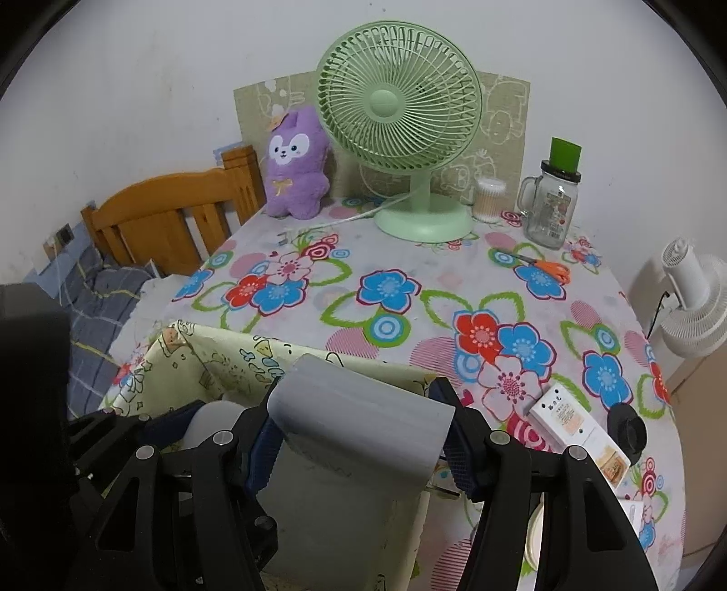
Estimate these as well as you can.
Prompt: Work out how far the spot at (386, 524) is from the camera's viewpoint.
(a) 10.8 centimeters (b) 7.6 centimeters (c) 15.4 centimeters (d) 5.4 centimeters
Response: (c)

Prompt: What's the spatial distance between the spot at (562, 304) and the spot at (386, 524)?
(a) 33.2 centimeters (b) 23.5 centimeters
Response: (a)

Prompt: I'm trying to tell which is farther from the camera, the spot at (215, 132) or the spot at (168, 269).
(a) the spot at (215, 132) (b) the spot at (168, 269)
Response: (b)

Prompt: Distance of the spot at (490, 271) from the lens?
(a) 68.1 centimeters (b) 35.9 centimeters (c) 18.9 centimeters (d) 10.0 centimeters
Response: (b)

